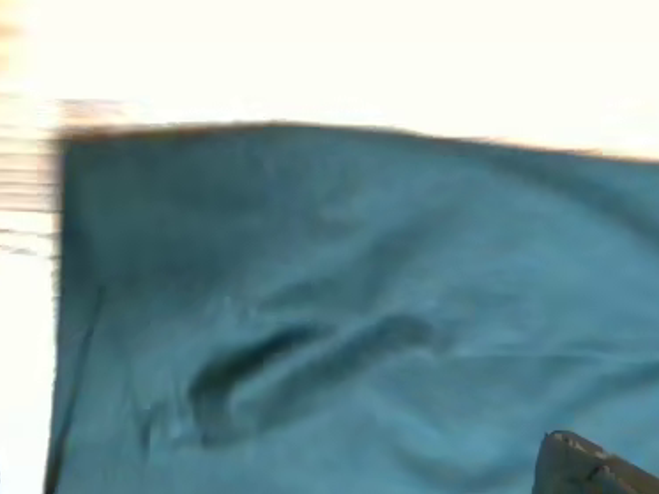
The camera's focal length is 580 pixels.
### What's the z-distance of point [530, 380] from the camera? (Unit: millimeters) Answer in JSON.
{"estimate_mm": 300}

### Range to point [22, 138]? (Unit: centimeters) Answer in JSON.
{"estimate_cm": 17.6}

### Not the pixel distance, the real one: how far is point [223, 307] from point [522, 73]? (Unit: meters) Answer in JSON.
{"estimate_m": 0.148}

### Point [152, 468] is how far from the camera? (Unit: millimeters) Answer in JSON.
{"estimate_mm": 243}

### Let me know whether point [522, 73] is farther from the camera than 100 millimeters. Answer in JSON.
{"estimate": true}

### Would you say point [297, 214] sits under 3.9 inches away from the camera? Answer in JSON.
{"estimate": false}

